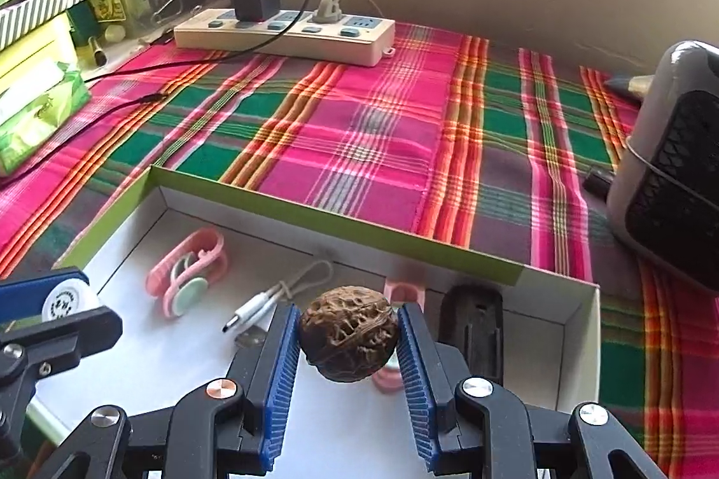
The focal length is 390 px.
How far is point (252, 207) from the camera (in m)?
0.192
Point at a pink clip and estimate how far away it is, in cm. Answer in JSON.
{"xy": [188, 271], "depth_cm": 17.5}
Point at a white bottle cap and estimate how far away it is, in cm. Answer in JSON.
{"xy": [69, 301], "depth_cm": 12.5}
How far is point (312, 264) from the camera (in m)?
0.186
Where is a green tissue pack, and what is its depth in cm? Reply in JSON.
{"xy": [29, 123], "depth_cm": 27.0}
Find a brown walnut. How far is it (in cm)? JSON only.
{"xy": [347, 331], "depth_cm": 10.5}
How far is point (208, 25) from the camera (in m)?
0.394
